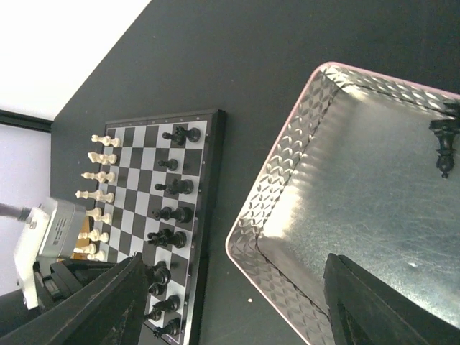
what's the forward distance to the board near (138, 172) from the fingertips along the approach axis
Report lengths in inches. Roughly 11.6 inches
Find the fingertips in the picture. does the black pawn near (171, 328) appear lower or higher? Lower
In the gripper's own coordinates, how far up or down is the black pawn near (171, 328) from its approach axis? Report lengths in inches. Down: 8.7 inches
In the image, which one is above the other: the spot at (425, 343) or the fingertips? The fingertips
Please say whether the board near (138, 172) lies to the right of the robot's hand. No
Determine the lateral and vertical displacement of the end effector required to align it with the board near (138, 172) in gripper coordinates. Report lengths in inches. Left: 5.4 inches; down: 4.1 inches
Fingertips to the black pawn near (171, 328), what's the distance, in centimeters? Roughly 26.7 centimeters
